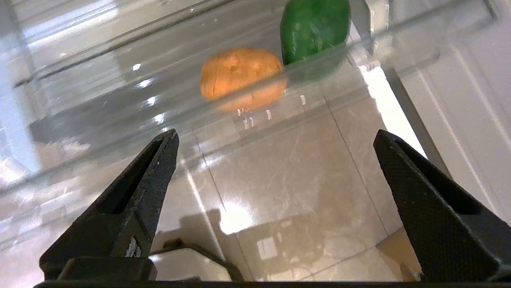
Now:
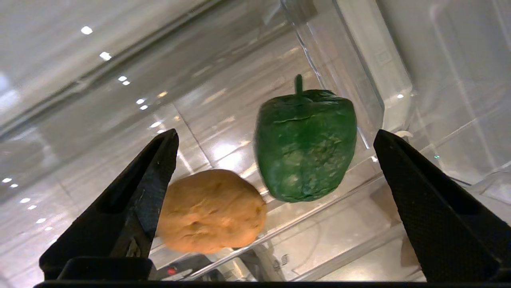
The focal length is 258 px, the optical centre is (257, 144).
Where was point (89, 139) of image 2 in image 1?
[154, 65]
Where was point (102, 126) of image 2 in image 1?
[167, 57]
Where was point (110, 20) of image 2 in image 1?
out of view
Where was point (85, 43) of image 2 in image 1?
out of view
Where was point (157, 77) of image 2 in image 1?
[214, 29]
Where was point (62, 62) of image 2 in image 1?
out of view
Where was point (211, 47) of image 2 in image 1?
[255, 14]
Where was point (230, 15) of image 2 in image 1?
out of view
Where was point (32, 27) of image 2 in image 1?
out of view
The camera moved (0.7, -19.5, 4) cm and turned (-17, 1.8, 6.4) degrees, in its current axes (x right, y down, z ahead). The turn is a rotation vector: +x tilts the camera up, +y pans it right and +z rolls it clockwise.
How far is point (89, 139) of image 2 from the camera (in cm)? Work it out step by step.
Same point in image 1: (154, 65)
Lens distortion: small
With the camera's turn undone = (154, 65) rotated by (17, -1.8, -6.4) degrees = (114, -17)
Disparity in y = -17 - 139 = -156 px
Pixels from centre = -17 - 144 = -161 px
Depth = (focal length * move down - pixels from centre * move ahead) / disparity = (258 * (-19.5) - (-161) * 4) / (-156) = (-5031 - (-644)) / (-156) = -4387 / (-156) = 28.1 cm
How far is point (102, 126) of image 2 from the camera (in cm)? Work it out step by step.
Same point in image 1: (167, 57)
Lens distortion: small
With the camera's turn undone = (167, 57) rotated by (17, -1.8, -6.4) degrees = (127, -29)
Disparity in y = -29 - 126 = -155 px
Pixels from centre = -29 - 144 = -173 px
Depth = (focal length * move down - pixels from centre * move ahead) / disparity = (258 * (-19.5) - (-173) * 4) / (-155) = (-5031 - (-692)) / (-155) = -4339 / (-155) = 28.0 cm
